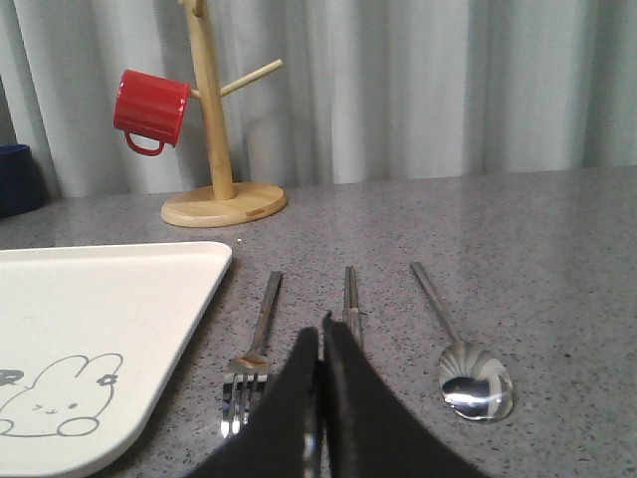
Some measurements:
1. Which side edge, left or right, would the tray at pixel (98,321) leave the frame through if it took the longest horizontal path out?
right
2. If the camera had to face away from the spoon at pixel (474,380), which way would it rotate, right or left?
left
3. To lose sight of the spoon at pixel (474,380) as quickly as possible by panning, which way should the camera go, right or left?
left
